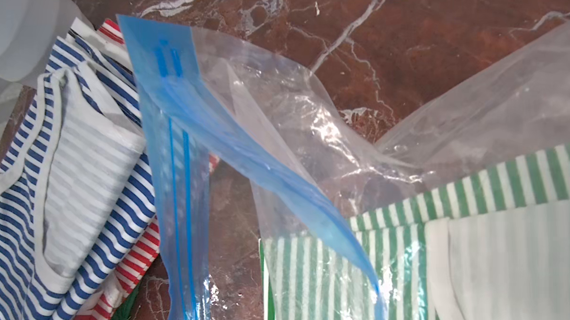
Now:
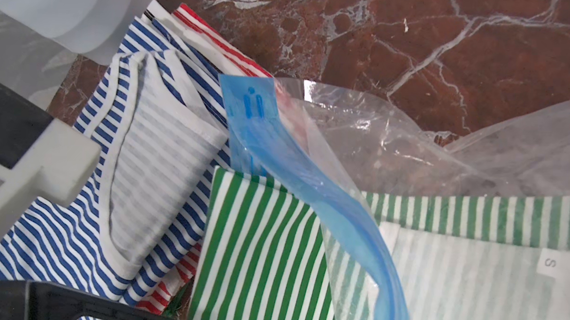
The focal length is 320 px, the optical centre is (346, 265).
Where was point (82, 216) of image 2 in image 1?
[21, 239]
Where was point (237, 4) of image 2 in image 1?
[162, 12]
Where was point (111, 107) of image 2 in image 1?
[41, 128]
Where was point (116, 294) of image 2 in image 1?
[48, 309]
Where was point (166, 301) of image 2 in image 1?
[108, 313]
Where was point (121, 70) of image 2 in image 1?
[46, 90]
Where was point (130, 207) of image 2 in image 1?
[60, 222]
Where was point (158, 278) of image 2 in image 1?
[92, 289]
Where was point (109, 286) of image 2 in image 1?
[40, 301]
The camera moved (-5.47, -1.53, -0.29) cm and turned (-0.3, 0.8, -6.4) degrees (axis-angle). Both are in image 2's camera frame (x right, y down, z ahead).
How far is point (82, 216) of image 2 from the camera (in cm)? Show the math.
Same point in image 1: (21, 239)
Lens distortion: small
With the camera's turn undone = (21, 239) rotated by (0.3, -0.8, 6.4) degrees = (17, 200)
Shift in x = 17 - 82 = -65 px
Pixels from centre = 17 - 346 = -329 px
Depth = (focal length · move right - pixels from centre · move ahead) / shift = (320 · (-5.47) - (-329) · (-0.29)) / (-65) = (-1750.4 - 95.41) / (-65) = -1845.81 / (-65) = 28.4 cm
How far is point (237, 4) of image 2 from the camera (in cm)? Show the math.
Same point in image 1: (162, 12)
Lens distortion: small, but non-square pixels can throw off triangulation
Depth ≈ 33.6 cm
